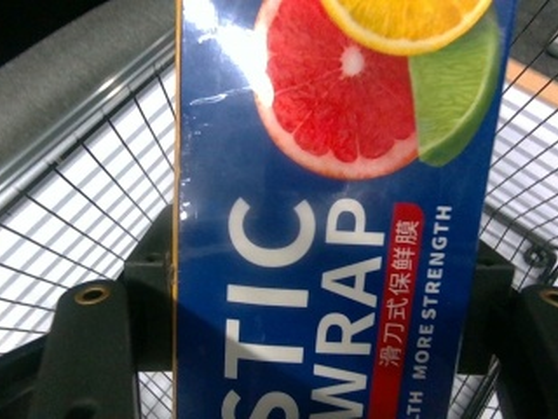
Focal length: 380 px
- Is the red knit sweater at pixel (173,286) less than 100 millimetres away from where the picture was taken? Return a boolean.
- Red knit sweater not visible
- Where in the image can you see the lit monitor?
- Not in this picture
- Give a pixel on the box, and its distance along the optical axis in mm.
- (328,175), 56 millimetres
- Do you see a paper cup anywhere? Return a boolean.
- False
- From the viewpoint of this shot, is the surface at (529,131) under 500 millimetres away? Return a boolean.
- True
